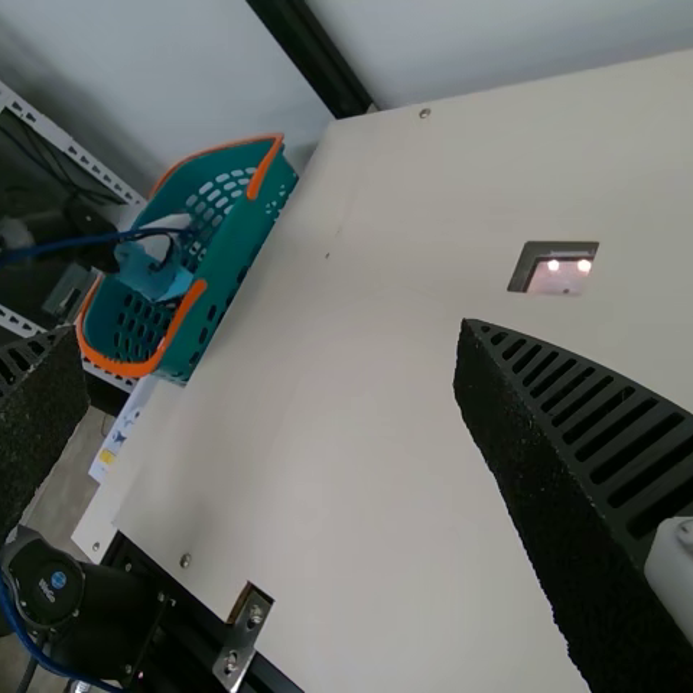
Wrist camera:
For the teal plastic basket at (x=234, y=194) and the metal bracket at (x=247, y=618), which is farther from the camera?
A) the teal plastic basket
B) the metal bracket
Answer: A
